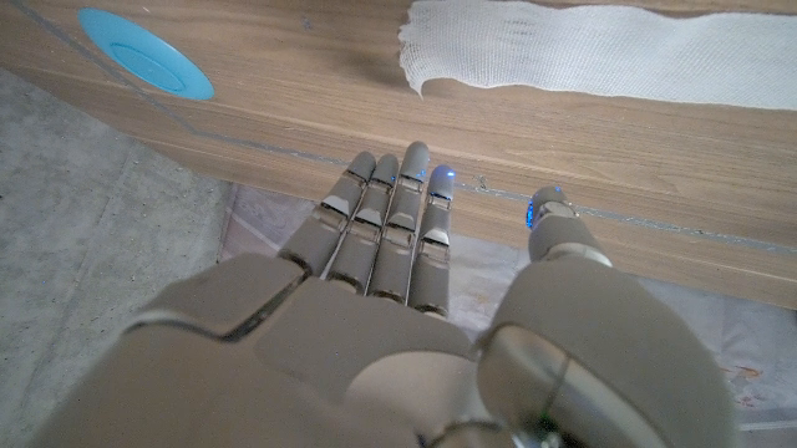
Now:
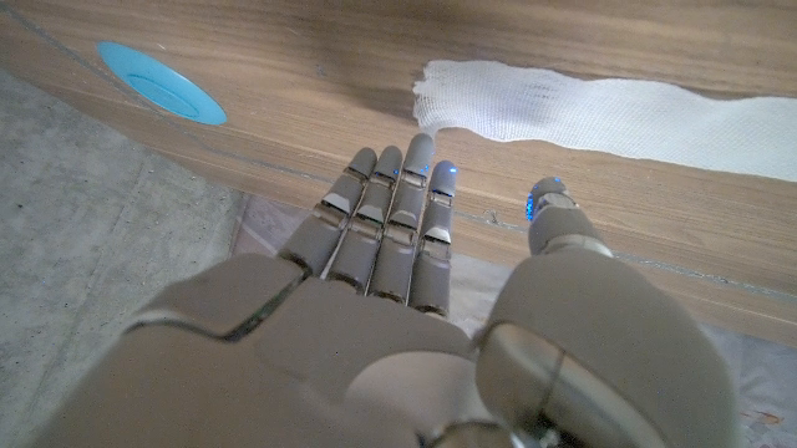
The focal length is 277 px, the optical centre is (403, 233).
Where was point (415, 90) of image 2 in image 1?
[400, 37]
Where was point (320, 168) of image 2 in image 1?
[310, 143]
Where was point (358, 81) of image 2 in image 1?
[344, 33]
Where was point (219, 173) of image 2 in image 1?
[207, 161]
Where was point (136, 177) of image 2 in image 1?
[120, 168]
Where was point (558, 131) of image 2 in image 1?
[537, 72]
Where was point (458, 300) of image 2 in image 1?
[451, 278]
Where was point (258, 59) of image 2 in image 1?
[244, 15]
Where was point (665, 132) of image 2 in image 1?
[635, 63]
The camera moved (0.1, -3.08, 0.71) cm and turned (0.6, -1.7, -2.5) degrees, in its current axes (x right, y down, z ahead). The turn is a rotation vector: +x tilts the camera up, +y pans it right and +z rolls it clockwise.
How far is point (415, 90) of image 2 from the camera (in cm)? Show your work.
Match in image 1: (400, 37)
Lens distortion: small, but non-square pixels can throw off triangulation
Estimated depth ≈ 16.2 cm
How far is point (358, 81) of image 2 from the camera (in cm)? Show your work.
Match in image 1: (344, 33)
Lens distortion: small, but non-square pixels can throw off triangulation
Estimated depth ≈ 17.4 cm
